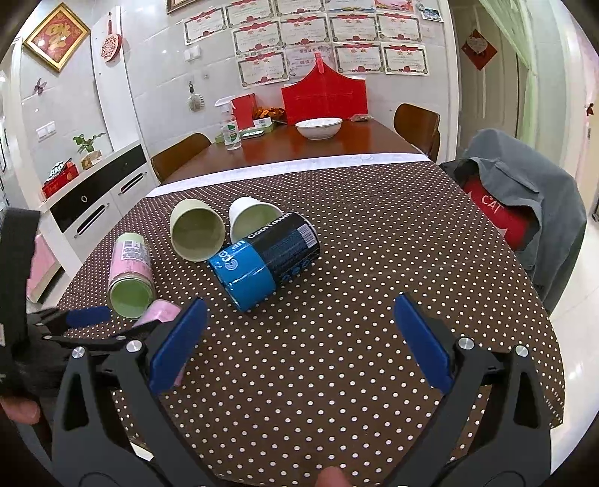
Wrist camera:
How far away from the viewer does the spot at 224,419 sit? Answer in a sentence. The estimated depth of the spot at 224,419 from the camera is 14.2 cm.
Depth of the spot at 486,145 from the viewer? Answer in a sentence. The z-distance from the camera to the spot at 486,145 is 50.2 cm.
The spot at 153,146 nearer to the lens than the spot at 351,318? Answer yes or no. No.
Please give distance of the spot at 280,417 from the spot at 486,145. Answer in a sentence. The estimated distance from the spot at 486,145 to the spot at 280,417 is 80.5 cm.
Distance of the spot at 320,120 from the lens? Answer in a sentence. Relative to the camera, the spot at 320,120 sits at a depth of 83.3 cm.
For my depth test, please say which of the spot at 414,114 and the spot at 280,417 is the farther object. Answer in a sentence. Comparing how far the spot at 414,114 and the spot at 280,417 are from the camera, the farther is the spot at 414,114.
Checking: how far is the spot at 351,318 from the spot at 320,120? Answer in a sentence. The spot at 351,318 and the spot at 320,120 are 80.9 cm apart.
